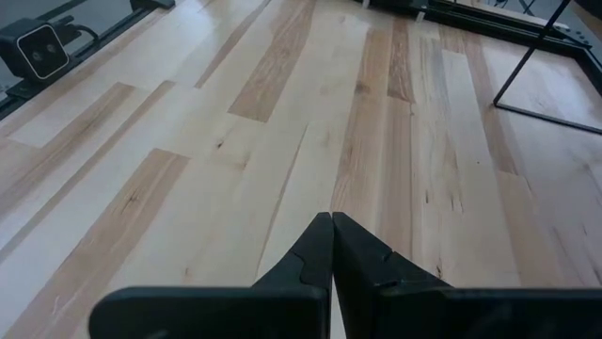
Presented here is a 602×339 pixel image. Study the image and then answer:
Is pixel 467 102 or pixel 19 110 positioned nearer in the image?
pixel 19 110

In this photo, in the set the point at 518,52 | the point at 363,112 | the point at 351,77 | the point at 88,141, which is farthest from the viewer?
the point at 518,52

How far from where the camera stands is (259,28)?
1.554 ft

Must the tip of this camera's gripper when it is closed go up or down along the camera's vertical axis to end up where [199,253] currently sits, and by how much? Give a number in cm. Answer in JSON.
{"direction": "down", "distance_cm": 4.5}

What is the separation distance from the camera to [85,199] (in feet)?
0.822

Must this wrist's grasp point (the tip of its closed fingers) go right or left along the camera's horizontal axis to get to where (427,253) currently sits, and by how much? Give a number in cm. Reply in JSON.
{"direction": "right", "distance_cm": 10.1}

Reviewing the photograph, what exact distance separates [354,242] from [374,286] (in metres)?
0.020

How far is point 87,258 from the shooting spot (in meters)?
0.221

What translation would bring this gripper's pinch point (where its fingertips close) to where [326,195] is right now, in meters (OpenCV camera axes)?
(0.014, 0.003, 0.182)

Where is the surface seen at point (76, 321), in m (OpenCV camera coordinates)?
(-0.146, 0.097, 0.196)

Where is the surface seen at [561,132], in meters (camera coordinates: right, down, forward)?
(0.363, -0.056, 0.422)

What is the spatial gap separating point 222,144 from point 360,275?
0.265 m

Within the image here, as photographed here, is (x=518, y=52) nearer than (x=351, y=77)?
No

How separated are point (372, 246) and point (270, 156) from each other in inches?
9.52

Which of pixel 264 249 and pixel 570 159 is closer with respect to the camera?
pixel 264 249

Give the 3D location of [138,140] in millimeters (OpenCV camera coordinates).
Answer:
(-160, -31, 298)

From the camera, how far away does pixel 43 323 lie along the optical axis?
193mm

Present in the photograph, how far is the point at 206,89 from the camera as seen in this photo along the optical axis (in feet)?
1.184

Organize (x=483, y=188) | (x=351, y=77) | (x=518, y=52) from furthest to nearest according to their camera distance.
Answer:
(x=518, y=52)
(x=351, y=77)
(x=483, y=188)

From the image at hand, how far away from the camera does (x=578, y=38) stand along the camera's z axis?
602 millimetres

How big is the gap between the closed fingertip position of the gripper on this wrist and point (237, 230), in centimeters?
16.1

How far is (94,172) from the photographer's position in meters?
0.267

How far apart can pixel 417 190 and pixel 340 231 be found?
250 millimetres

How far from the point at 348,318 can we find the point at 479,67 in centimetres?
55.7

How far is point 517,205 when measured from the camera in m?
0.321

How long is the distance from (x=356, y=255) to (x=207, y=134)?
27.5 centimetres

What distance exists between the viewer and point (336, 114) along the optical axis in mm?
371
